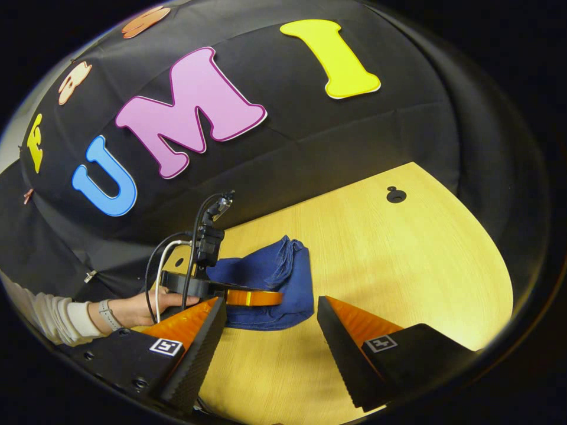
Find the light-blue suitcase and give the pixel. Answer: not in view
Can you see the tabletop? (Y/N) Answer: Y
